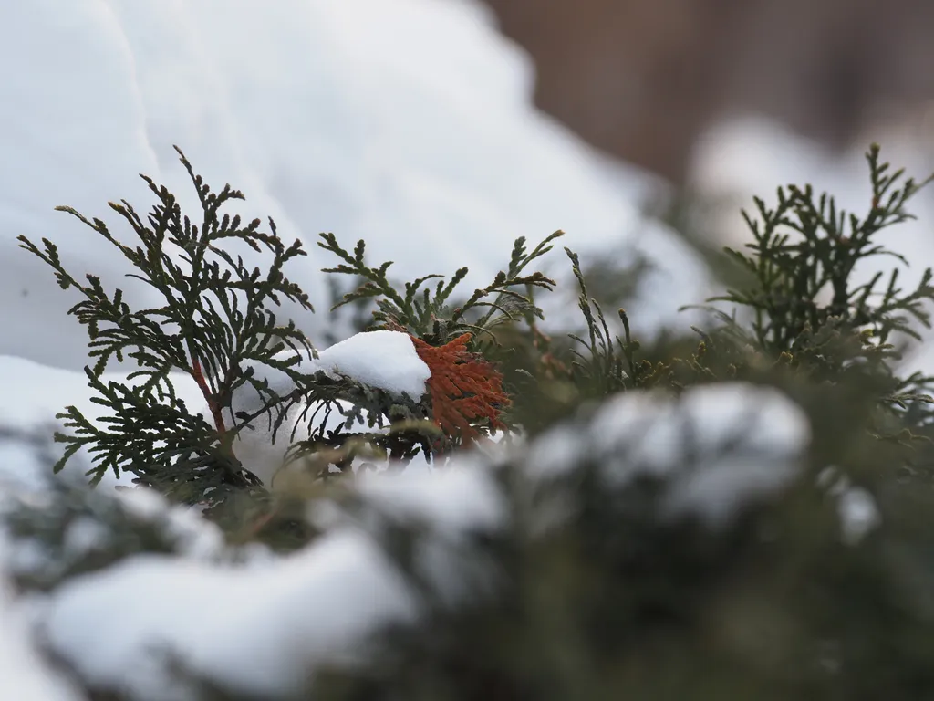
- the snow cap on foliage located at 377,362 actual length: 46 mm.
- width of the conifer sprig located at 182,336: 108 mm.
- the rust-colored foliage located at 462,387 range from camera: 458 mm.
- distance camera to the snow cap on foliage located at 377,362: 462 mm.
